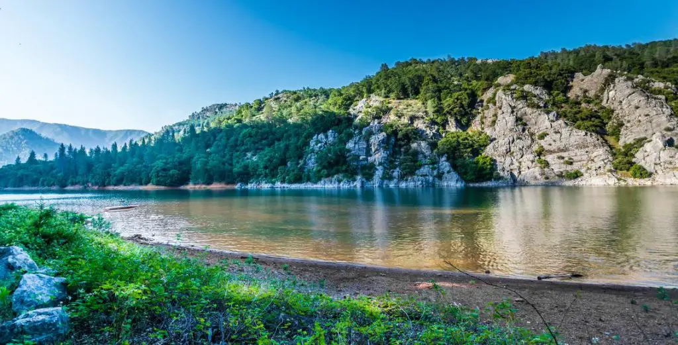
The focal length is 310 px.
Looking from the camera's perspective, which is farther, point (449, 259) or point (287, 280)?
point (449, 259)

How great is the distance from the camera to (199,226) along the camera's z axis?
2603cm

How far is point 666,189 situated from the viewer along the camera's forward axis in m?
56.4

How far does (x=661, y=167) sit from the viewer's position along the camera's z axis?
78.2 meters

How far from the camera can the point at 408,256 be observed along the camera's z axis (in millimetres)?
15836

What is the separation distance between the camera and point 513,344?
455 cm

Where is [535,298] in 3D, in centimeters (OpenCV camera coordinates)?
(600, 384, 945)

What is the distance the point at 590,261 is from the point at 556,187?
7672 cm

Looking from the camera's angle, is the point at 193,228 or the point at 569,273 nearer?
the point at 569,273

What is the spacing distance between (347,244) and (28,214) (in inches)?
570

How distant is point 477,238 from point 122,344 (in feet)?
63.1

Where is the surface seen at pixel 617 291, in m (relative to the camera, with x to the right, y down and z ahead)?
(9.15, 3.89, 10.16)

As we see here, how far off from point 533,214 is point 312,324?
101ft

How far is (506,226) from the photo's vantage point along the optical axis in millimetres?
23188

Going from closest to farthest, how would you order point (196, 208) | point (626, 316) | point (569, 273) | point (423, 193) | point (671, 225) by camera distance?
1. point (626, 316)
2. point (569, 273)
3. point (671, 225)
4. point (196, 208)
5. point (423, 193)

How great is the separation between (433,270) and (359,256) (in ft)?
13.5

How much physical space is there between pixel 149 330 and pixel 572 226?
86.5 ft

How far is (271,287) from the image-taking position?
7.50 metres

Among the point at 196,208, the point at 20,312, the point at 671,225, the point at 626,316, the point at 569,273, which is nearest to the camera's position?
the point at 20,312

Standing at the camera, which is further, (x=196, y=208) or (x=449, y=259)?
(x=196, y=208)

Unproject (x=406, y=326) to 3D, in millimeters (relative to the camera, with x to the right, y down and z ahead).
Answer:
(1175, 2659, 5355)

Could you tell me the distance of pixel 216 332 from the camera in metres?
4.53

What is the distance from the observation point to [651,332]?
22.4 feet
